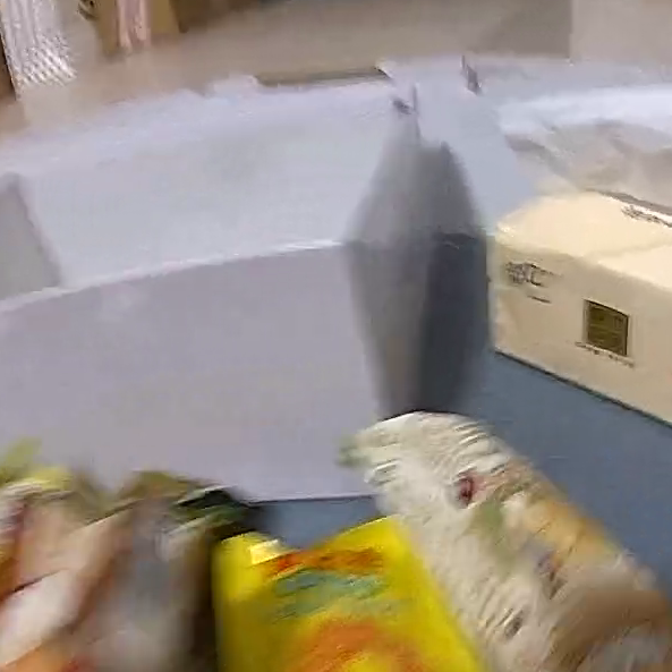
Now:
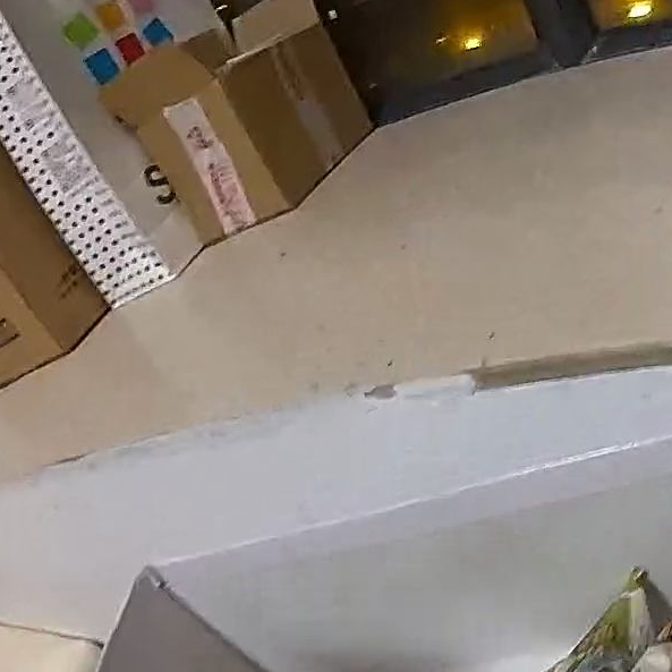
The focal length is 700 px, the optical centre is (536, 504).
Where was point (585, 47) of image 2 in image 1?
out of view
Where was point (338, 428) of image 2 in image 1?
[167, 115]
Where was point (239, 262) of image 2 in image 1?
[127, 60]
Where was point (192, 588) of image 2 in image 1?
[38, 195]
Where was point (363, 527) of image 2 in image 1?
[164, 141]
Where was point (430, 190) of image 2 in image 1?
[279, 26]
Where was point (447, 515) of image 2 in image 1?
[216, 134]
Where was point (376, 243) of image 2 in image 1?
[230, 45]
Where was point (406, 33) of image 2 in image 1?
out of view
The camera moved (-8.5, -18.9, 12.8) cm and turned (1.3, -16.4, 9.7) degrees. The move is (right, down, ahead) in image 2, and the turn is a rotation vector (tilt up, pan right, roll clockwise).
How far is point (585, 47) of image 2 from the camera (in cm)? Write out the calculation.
Match in image 1: out of view, so can't triangulate
Depth by eye: about 62.8 cm
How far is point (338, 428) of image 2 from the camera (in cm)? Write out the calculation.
Match in image 1: (167, 115)
Lens distortion: too large to triangulate
Depth by eye: about 32.3 cm
